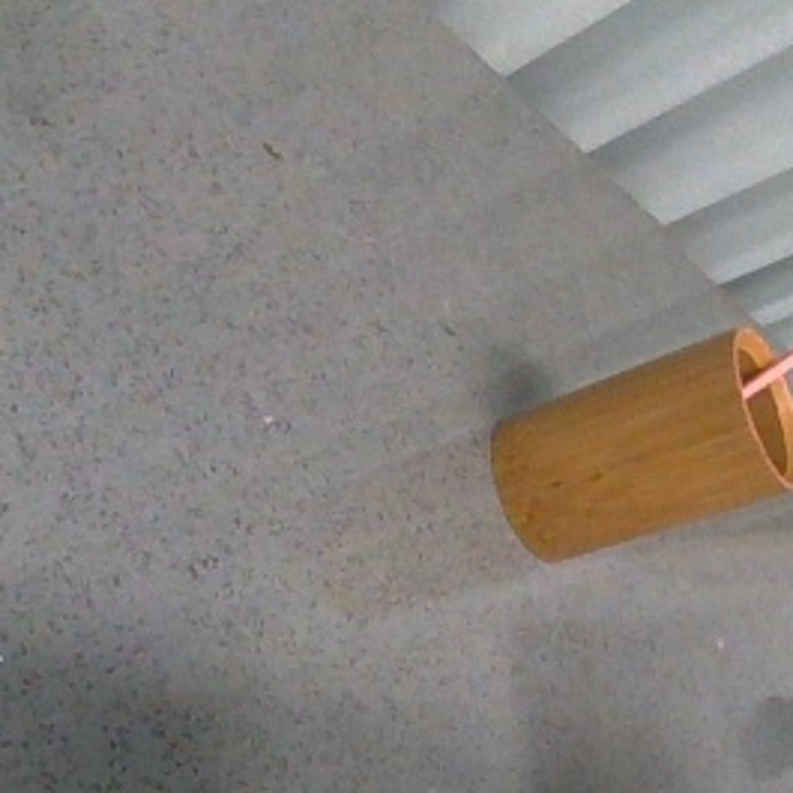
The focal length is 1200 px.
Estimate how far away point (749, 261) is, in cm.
98.3
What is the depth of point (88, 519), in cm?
37.1
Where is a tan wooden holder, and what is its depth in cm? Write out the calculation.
Location: (659, 447)
Edges: (500, 498), (792, 400)
Size in pixels = √((792 - 500)² + (498 - 400)²) = 308 px
Actual size ≈ 14.4 cm
Distance = focal length · actual size / size in pixels = 1200 · 14.4 / 308 = 56.1 cm
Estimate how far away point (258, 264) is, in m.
0.483
